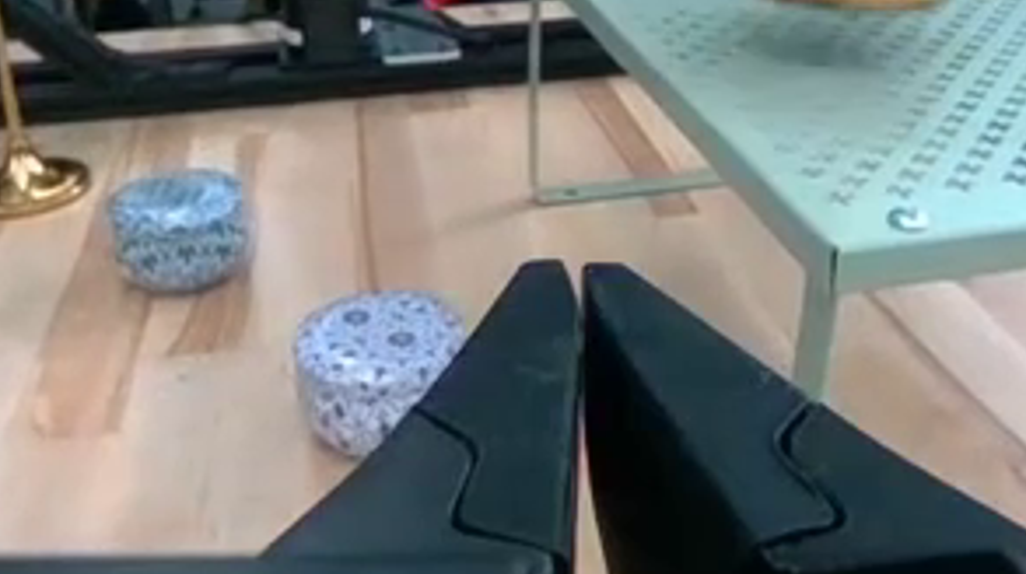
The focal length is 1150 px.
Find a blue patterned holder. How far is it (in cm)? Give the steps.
Position in the image: (180, 211)
Endpoints: (118, 243), (246, 222)
Apparent size = sqrt((246 - 118)^2 + (243 - 222)^2) = 130 px
Physical size ≈ 5.7 cm
Distance = focal length * physical size / apparent size = 1150 * 5.7 / 130 = 50.4 cm
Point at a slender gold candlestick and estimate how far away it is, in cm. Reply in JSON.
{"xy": [29, 187], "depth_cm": 62.0}
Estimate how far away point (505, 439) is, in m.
0.071
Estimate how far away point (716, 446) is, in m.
0.071
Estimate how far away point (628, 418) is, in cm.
8.5
